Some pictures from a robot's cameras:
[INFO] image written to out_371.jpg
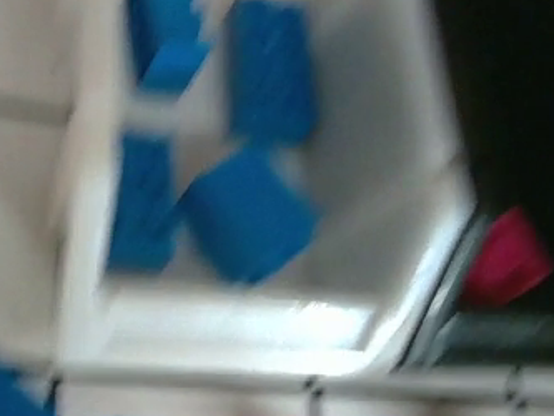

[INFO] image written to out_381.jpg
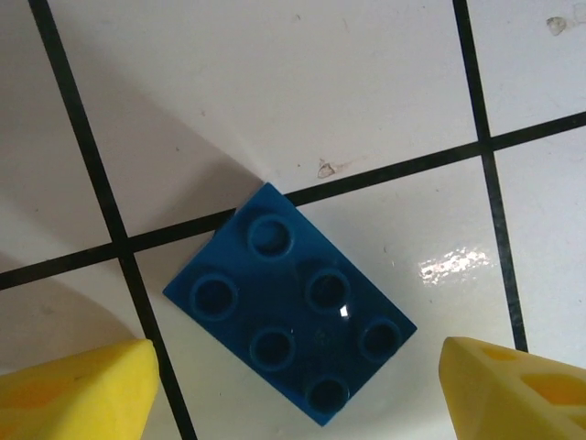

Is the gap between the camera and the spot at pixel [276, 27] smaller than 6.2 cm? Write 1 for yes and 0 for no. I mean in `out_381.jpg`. 0
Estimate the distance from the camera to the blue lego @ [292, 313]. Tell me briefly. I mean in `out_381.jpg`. Estimated at 8.8 cm.
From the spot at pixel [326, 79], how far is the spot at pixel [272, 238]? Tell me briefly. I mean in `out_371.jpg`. Best guess: 8.4 cm.
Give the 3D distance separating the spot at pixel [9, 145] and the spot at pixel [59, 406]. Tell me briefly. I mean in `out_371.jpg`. 9.9 cm or so.
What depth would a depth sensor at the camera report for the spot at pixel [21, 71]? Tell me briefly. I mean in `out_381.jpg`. I'd say 8.1 cm.
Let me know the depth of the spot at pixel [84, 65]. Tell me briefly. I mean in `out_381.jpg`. Roughly 8.3 cm from the viewpoint.
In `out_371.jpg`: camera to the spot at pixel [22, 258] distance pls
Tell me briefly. It's about 22.4 cm away.
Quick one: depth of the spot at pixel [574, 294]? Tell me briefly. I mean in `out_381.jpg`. I'd estimate 10.9 cm.
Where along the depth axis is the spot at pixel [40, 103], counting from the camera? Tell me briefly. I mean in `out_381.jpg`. Maybe 8.2 cm.
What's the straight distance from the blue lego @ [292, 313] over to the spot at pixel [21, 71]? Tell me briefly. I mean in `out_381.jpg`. approx 8.4 cm
